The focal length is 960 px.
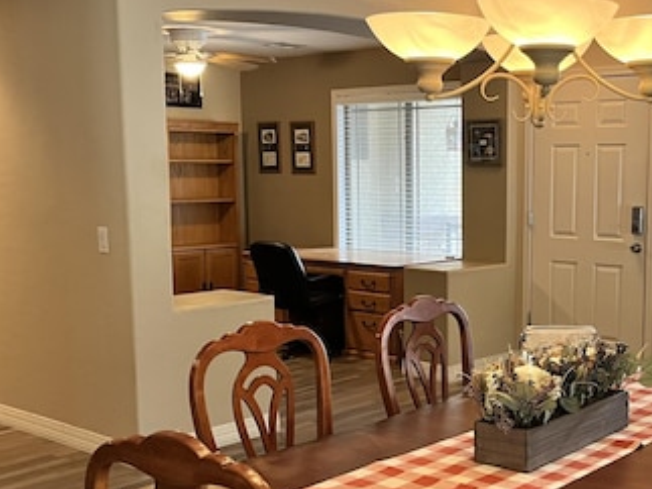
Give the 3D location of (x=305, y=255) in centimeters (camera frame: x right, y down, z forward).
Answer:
(-15, 9, 785)

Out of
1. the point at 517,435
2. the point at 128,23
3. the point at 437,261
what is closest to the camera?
the point at 517,435

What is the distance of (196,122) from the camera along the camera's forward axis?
867cm

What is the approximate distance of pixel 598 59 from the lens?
620 cm

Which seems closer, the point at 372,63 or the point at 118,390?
the point at 118,390

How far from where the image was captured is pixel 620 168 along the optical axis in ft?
19.9

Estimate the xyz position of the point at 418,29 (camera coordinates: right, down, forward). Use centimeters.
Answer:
(26, -59, 266)

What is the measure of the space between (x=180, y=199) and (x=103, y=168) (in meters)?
4.00

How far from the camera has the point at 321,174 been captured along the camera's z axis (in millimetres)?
8535

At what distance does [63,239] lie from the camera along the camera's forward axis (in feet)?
16.3

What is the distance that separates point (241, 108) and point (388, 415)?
6.54 m

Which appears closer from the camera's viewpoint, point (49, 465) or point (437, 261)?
point (49, 465)

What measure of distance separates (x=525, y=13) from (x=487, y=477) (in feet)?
3.67

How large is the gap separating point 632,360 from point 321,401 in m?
0.89

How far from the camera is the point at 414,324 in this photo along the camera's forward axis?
3.09 meters

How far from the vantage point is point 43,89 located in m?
4.98

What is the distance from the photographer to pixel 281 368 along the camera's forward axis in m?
2.69

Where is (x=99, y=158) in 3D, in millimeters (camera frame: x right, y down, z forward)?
(-1043, -396, 4716)

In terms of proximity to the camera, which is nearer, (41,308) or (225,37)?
(41,308)

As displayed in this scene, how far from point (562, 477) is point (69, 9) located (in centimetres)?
355

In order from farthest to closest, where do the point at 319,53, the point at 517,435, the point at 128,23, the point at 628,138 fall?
the point at 319,53
the point at 628,138
the point at 128,23
the point at 517,435

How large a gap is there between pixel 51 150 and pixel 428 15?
284 centimetres

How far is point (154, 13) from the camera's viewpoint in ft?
15.2
